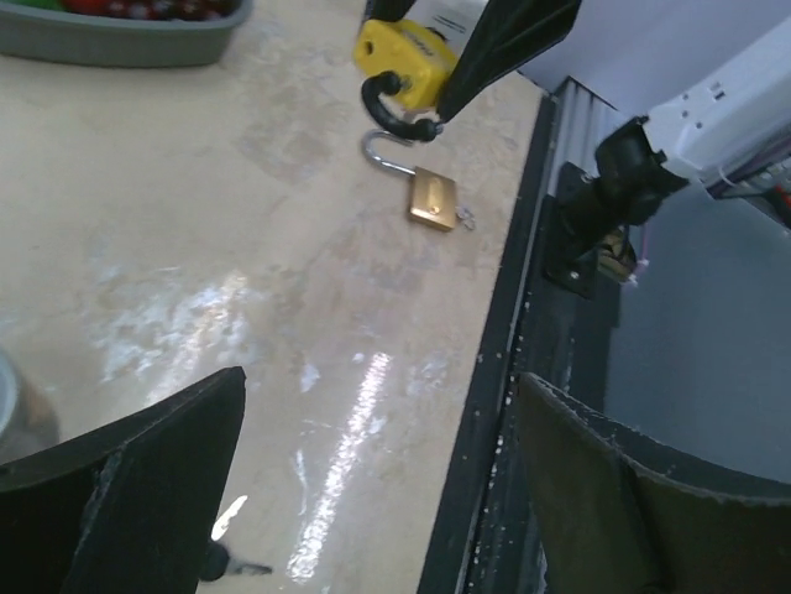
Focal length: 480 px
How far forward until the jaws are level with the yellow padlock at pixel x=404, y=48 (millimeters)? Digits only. 153
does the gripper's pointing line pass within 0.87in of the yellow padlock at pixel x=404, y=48 No.
